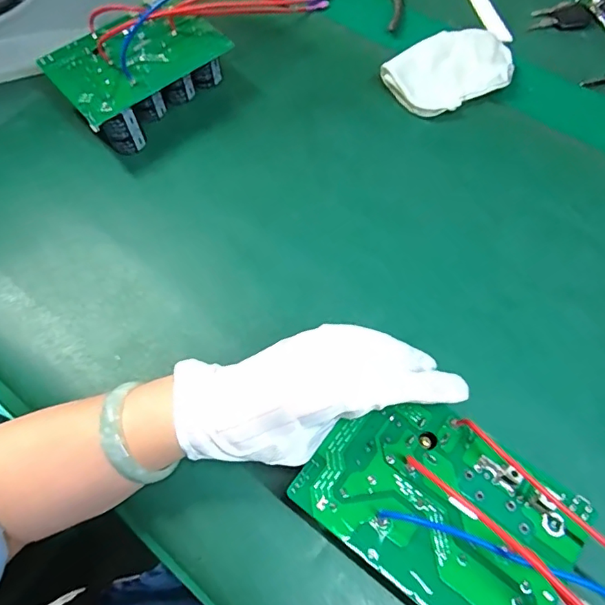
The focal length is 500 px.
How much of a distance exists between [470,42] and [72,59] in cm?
40.3

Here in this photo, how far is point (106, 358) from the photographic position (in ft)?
1.34

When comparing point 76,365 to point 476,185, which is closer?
point 76,365

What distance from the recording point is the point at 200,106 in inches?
20.73

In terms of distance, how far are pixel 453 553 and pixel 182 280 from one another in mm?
300

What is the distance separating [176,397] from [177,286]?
0.14 m

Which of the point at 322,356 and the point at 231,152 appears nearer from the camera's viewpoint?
the point at 322,356

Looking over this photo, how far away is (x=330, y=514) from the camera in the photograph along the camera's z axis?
30.8 centimetres

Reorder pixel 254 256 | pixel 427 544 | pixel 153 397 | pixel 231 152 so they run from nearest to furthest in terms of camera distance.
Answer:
pixel 427 544 → pixel 153 397 → pixel 254 256 → pixel 231 152

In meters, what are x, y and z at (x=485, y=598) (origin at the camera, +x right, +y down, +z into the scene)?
(0.105, 0.170, 0.288)

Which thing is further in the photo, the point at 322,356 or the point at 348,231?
the point at 348,231

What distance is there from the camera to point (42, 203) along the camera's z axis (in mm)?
480

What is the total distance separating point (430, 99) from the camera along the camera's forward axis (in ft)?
1.69

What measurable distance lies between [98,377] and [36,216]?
18.2 cm

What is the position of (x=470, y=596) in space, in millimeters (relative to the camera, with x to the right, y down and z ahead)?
(97, 169, 288)

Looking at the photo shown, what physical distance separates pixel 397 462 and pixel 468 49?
0.44 m

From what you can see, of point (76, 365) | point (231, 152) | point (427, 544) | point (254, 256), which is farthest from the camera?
point (231, 152)

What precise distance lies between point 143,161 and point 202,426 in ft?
1.00

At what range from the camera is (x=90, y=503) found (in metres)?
0.34

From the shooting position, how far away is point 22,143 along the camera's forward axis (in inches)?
19.87

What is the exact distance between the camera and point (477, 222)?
464 millimetres

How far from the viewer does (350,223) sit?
0.47 meters

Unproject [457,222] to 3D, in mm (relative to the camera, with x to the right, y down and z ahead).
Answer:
(143, -74, 463)
